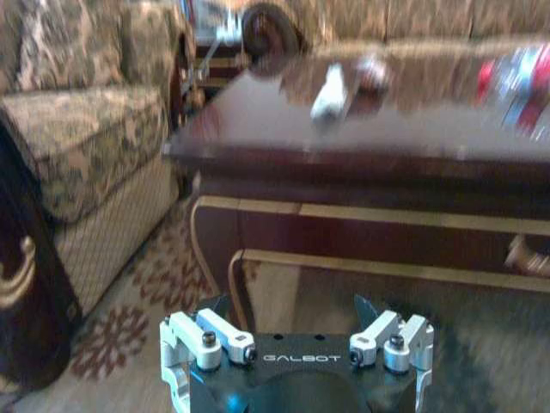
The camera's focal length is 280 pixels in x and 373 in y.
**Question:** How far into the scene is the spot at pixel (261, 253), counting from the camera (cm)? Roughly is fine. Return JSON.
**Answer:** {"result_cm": 58}

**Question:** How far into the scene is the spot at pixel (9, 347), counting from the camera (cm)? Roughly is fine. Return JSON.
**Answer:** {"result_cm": 63}

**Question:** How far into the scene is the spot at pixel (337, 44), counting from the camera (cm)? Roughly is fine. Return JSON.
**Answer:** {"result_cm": 171}

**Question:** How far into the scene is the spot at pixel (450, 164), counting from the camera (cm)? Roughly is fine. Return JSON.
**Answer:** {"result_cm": 41}

